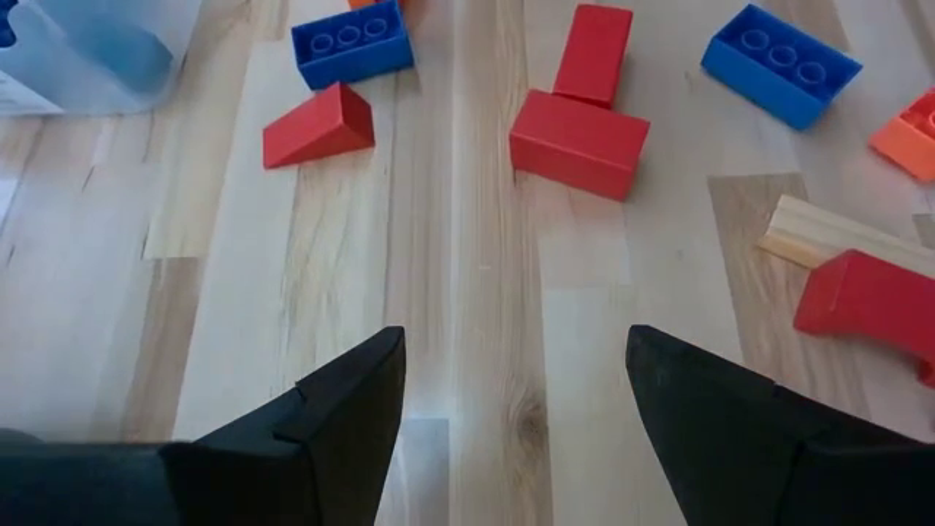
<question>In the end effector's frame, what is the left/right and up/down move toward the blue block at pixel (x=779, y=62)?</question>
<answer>It's 14.8 cm right and 7.3 cm up.</answer>
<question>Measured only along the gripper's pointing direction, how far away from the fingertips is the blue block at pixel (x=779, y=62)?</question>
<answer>Something like 16.7 cm.</answer>
